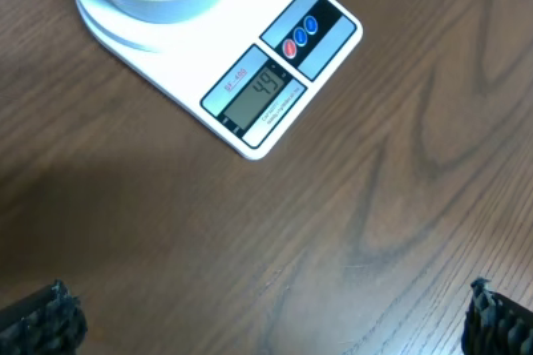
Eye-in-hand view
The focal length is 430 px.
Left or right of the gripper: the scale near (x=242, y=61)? Left.
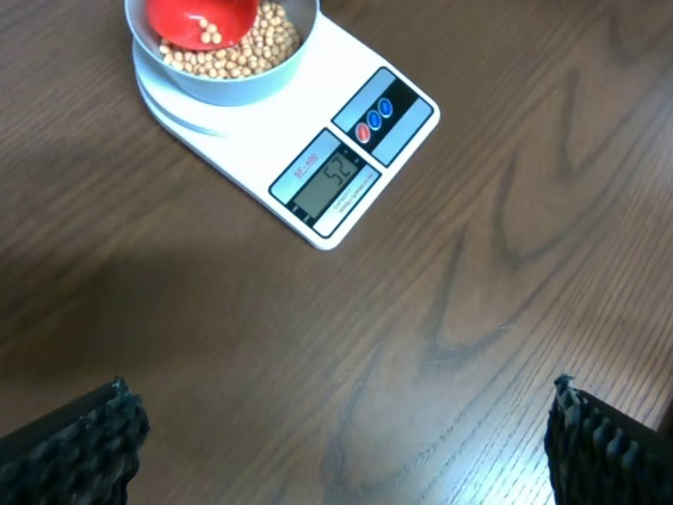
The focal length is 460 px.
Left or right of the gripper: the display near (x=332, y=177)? Left.
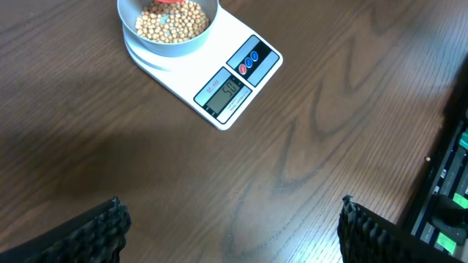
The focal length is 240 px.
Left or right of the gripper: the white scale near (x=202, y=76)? Left.
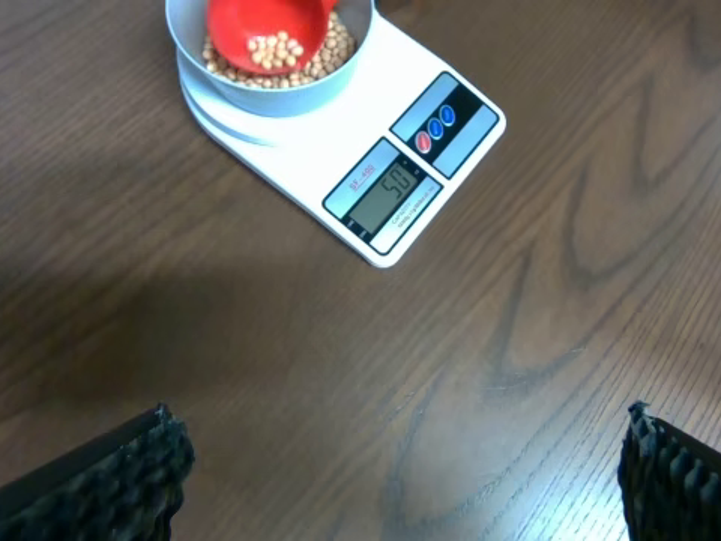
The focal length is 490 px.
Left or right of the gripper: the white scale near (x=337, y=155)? Left.
